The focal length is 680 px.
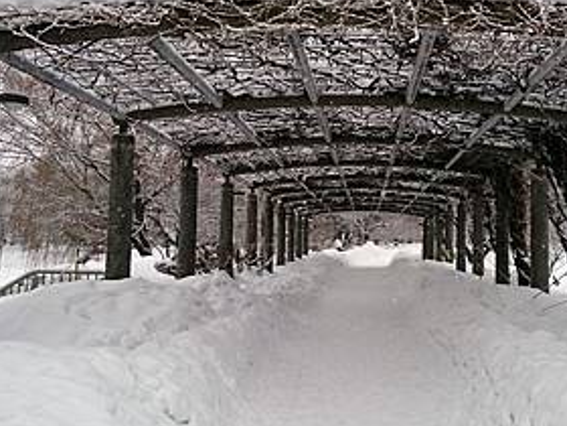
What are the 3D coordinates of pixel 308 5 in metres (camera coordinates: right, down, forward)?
(0.17, -1.36, 4.45)

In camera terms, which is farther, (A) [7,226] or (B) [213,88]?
(A) [7,226]

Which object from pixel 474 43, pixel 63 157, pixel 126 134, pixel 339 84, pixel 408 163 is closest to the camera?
pixel 474 43

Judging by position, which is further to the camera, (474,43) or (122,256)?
(122,256)

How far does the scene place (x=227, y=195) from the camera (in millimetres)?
13280

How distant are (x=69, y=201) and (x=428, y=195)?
932 cm

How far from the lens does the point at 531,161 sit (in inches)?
369

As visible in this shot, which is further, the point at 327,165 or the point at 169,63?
the point at 327,165

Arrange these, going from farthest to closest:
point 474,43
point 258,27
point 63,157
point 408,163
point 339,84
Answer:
1. point 63,157
2. point 408,163
3. point 339,84
4. point 474,43
5. point 258,27

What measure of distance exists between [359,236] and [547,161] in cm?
4275

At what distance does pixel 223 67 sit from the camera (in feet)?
20.3

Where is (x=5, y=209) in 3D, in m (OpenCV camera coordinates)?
(-6.85, -0.09, 17.54)

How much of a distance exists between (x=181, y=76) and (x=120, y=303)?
218cm

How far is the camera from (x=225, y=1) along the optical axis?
4533mm

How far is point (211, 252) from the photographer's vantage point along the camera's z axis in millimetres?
20818

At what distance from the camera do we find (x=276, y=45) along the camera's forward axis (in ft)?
17.7

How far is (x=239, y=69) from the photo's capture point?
6.29m

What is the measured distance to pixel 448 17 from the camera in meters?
4.34

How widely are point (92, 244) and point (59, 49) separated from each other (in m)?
14.0

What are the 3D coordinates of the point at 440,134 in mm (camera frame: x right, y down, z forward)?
(2157, -1070, 9159)

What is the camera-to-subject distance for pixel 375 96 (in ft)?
23.0

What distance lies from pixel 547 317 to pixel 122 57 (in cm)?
518

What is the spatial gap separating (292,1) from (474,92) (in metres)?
3.02
